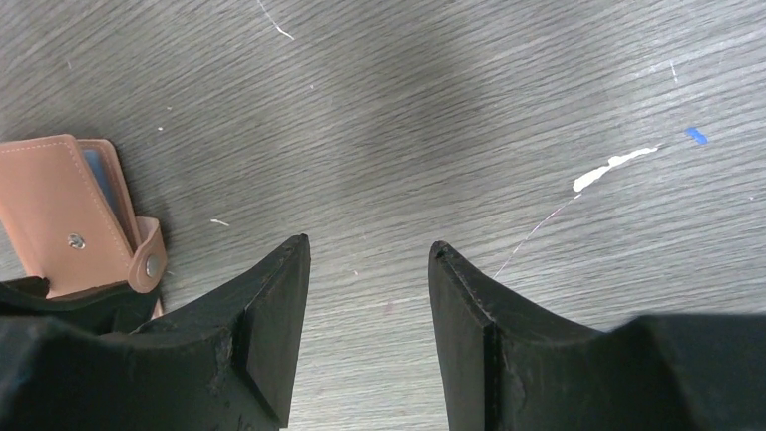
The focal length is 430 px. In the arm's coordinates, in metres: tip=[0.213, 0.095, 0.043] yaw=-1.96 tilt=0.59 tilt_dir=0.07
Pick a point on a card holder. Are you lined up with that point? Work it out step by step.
Card holder: at (50, 177)
Spot straight below the gripper: (391, 212)
Offset right in the image ≈ -0.154 m
Offset up in the image ≈ 0.009 m
Image right, in the arm's axes = (cos(yaw), sin(yaw)) = (cos(-1.96), sin(-1.96)) = (-0.379, -0.925)
Image up, in the arm's axes = (-sin(yaw), cos(yaw)) = (0.925, -0.379)
Move = offset right × image right + offset up × image up = -0.154 × (-0.379, -0.925) + 0.009 × (0.925, -0.379) = (0.067, 0.139) m
Target = tip + move = (0.213, 0.095) + (0.067, 0.139) = (0.280, 0.234) m
Length of the move = √(0.067² + 0.139²) = 0.154 m
Lined up (within 0.02 m)? 0.154 ≥ 0.02, so no
